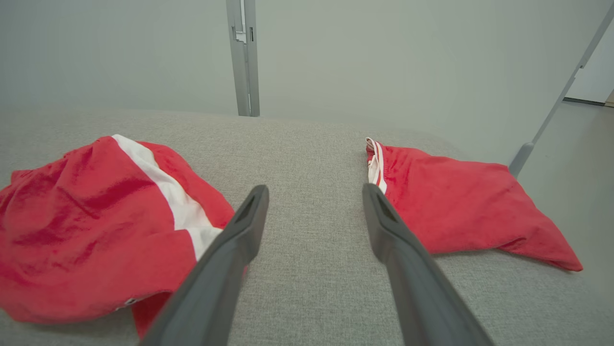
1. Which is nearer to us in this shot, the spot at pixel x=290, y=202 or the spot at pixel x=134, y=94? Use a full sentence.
For the spot at pixel x=290, y=202 versus the spot at pixel x=134, y=94, closer to the camera is the spot at pixel x=290, y=202.
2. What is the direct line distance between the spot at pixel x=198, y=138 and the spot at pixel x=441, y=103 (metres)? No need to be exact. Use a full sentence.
As the crow flies, the spot at pixel x=198, y=138 to the spot at pixel x=441, y=103 is 0.66 m.
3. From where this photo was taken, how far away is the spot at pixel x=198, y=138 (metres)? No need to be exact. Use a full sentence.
In this image, the depth of the spot at pixel x=198, y=138 is roughly 0.35 m.
